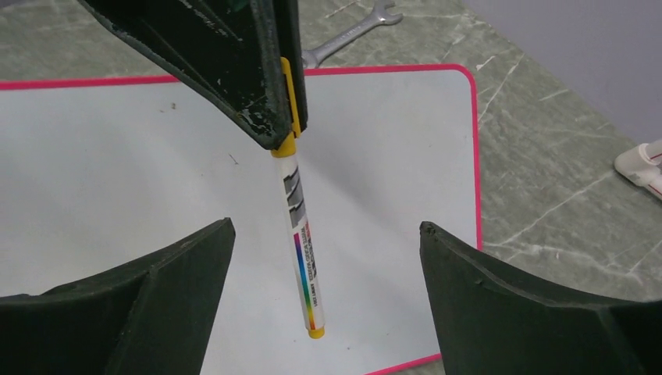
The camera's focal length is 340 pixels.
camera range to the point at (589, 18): 47 cm.
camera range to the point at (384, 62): 52 cm.
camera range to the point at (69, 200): 25 cm.
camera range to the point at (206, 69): 12 cm.
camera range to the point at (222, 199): 28 cm.
